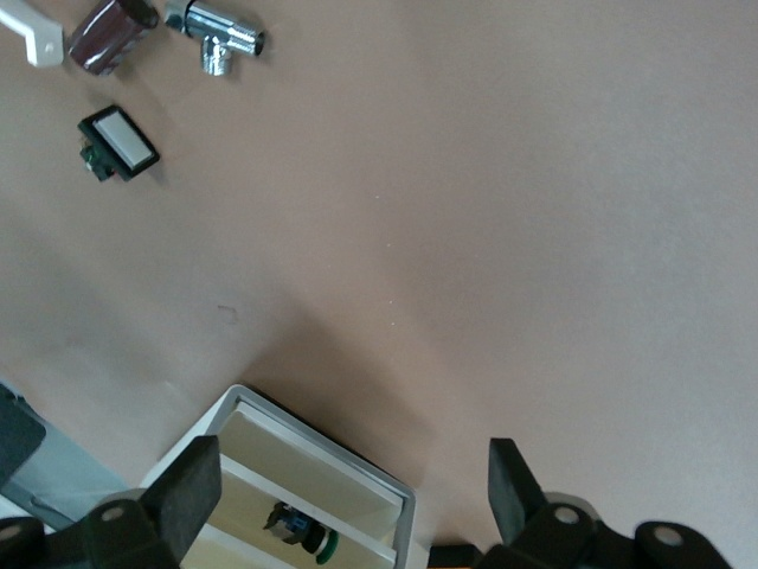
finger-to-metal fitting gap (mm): 263
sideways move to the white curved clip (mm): left 225
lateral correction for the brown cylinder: left
